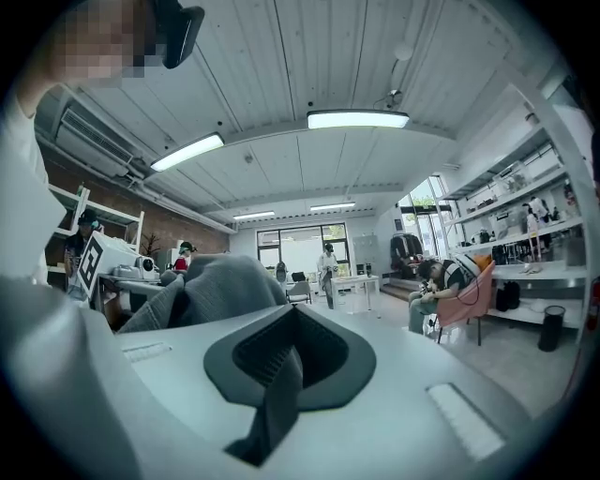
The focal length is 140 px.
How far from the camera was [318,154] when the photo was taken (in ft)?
7.14

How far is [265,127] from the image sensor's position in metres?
1.53

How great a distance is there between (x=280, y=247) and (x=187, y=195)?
293.7 centimetres

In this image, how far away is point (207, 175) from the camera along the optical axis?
92.79 inches

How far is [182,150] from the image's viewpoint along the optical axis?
1253 mm

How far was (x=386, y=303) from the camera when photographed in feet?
8.83

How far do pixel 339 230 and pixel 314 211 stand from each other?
1015 mm

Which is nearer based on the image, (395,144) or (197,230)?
(395,144)

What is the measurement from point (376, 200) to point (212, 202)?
185.73 inches

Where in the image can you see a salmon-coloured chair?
(472, 300)

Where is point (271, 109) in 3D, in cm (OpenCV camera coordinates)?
(-32.1, -150.5, 132.2)

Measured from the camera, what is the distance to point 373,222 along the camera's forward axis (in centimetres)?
444.3

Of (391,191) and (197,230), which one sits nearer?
(391,191)

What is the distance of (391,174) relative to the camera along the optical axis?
276.4 cm

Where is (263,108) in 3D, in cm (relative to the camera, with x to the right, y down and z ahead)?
(-40.6, -150.4, 129.7)

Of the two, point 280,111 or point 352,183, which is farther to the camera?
point 352,183

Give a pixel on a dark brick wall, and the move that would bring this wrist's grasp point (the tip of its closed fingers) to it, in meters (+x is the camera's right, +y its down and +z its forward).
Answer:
[188,228], offset (-2.980, -0.291, 3.198)

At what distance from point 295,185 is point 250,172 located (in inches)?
41.47

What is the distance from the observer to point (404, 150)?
6.482ft
